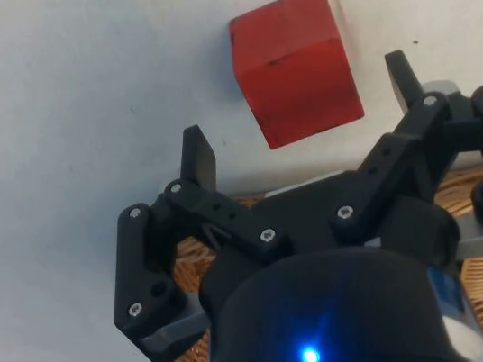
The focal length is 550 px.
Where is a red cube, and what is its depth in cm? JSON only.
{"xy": [293, 74], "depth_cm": 24.1}
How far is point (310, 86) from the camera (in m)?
0.245
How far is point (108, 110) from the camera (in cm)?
31.1
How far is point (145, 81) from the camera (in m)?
0.299
